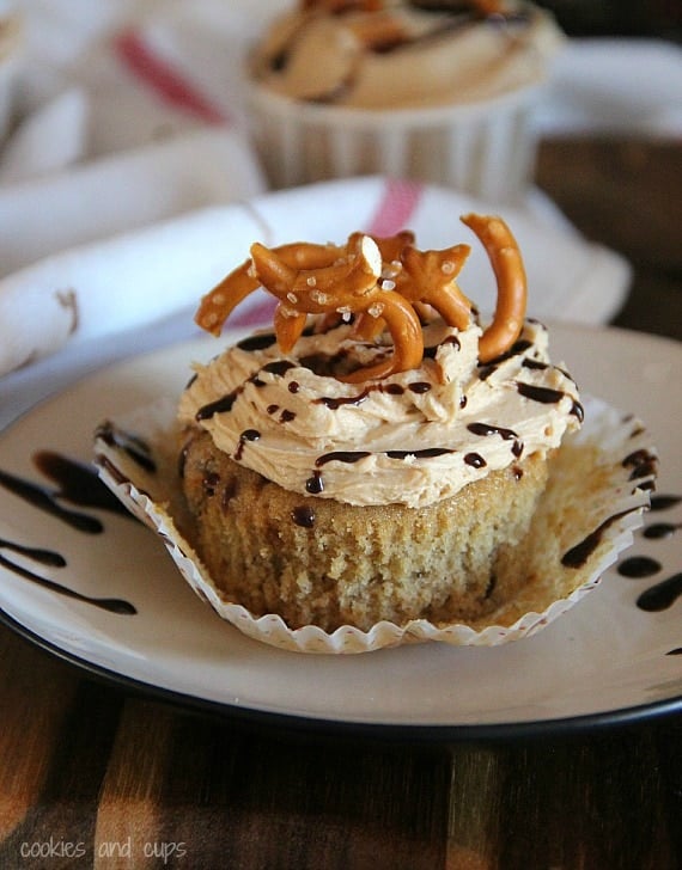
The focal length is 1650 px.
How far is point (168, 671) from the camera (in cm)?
26.8
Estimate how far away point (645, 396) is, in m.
0.340
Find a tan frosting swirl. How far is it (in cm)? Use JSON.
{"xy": [384, 414], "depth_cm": 28.0}
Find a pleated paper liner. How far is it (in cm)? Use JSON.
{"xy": [549, 545], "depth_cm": 30.5}
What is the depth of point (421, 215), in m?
0.412
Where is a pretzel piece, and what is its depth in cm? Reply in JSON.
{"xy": [505, 283], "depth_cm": 29.3}
